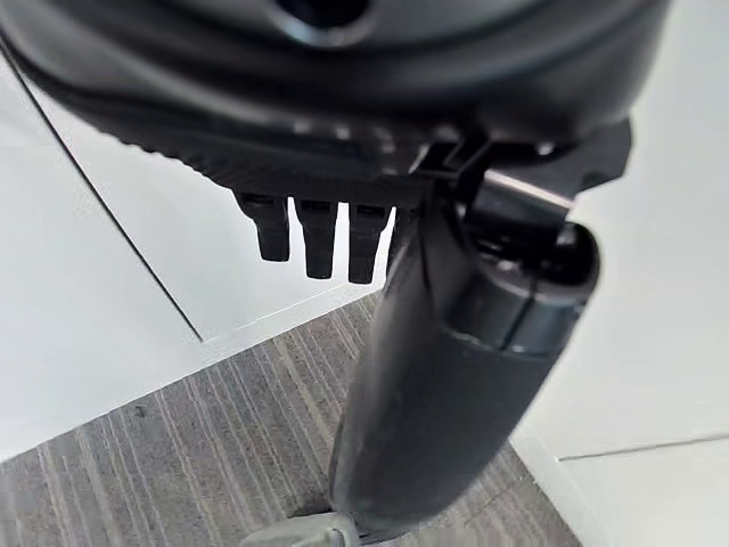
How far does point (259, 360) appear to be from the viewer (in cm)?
66.4

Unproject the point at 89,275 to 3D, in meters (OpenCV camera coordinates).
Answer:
(-0.296, -0.012, 0.353)

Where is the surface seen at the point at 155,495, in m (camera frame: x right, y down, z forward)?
(-0.352, 0.326, 0.541)

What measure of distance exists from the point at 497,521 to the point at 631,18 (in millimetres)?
750

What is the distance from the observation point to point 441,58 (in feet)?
0.151

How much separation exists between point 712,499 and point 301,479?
0.548m

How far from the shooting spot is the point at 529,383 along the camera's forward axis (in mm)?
60

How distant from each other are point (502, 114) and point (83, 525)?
771mm

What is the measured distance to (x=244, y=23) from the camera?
1.72 inches

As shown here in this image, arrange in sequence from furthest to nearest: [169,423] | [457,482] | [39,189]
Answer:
[169,423] → [39,189] → [457,482]

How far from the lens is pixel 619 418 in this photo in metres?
0.449

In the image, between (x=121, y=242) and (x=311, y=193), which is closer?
(x=311, y=193)

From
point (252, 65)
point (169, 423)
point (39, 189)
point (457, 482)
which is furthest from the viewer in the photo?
point (169, 423)

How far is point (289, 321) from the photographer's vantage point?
2.306 ft

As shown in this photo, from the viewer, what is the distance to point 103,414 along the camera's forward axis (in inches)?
23.10

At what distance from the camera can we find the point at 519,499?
0.635 metres

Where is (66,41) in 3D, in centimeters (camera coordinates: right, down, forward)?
(-4.2, -3.3, 4.5)

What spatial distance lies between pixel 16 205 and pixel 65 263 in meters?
0.078

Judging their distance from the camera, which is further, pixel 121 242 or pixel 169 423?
pixel 169 423

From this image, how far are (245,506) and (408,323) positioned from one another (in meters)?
0.629

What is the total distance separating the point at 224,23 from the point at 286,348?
0.683 meters

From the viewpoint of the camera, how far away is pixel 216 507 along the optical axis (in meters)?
0.541

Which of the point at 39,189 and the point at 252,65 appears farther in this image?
the point at 39,189
